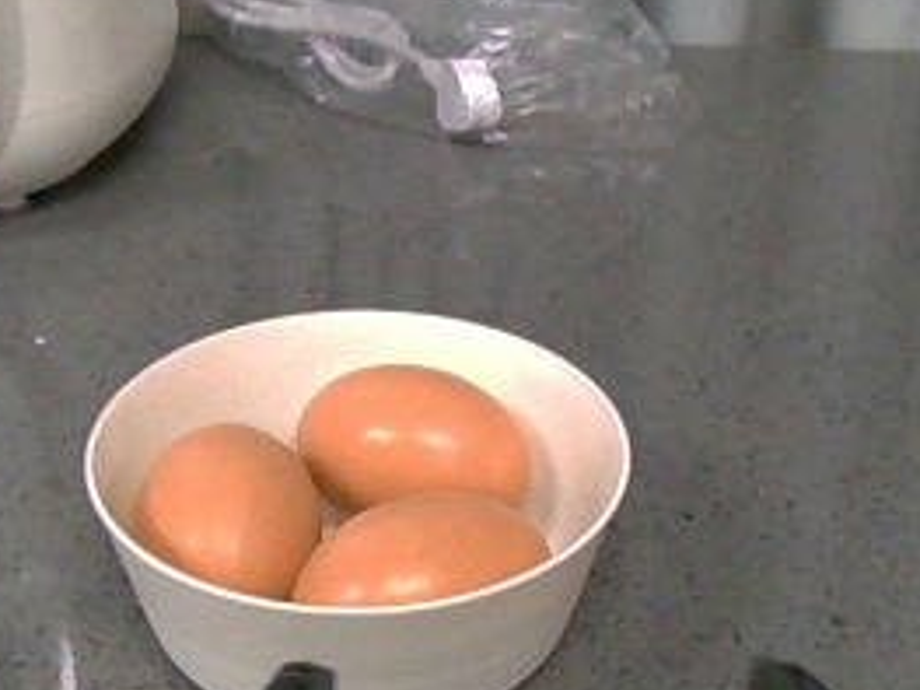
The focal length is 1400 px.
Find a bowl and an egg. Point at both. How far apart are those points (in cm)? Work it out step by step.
Bowl: pixel (414, 667), depth ≈ 27.5 cm
Egg: pixel (414, 548), depth ≈ 28.2 cm
Offset in the image plane ≈ 2.3 cm
Depth offset = 28.2 - 27.5 = 0.7 cm
Distance = sqrt(offset in the image plane^2 + depth offset^2) = sqrt(2.3^2 + 0.7^2) = 2.4 cm
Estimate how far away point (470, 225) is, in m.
0.530
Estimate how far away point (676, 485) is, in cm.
37.9
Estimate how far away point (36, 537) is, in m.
0.360
